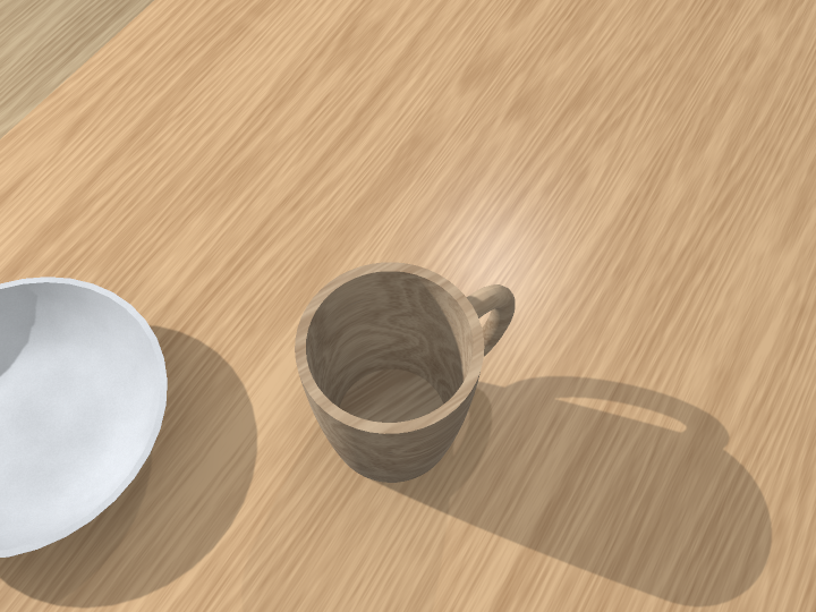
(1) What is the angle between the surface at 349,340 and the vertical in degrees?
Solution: ~4 degrees.
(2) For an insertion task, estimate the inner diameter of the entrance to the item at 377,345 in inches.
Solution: ~2.5 inches.
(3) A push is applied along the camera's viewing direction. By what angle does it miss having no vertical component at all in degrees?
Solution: ~62 degrees.
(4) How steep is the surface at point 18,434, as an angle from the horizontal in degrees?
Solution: ~0 degrees.
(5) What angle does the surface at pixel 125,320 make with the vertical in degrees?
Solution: ~35 degrees.
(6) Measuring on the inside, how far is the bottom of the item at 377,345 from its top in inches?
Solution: ~3.3 inches.
